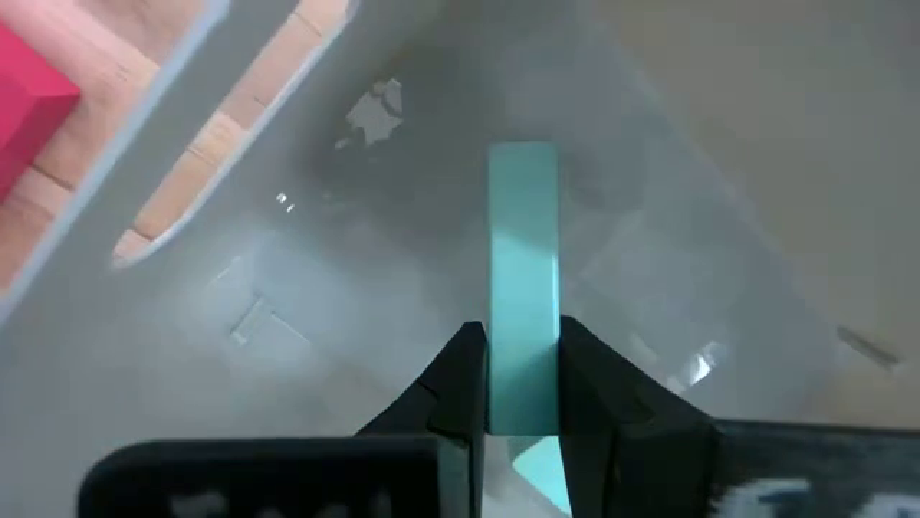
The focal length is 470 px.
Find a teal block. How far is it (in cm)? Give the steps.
Position in the image: (522, 160)
Edge pixels: (523, 143), (523, 433)
Size in the image = 433 − 143 = 290 px
True size ≈ 5.9 cm
Distance = focal length × true size ÷ size in the image = 470 × 5.9 ÷ 290 = 9.6 cm
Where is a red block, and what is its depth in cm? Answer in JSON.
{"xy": [39, 94], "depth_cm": 11.0}
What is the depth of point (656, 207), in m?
0.14
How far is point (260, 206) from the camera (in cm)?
13.7
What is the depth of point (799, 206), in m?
0.14
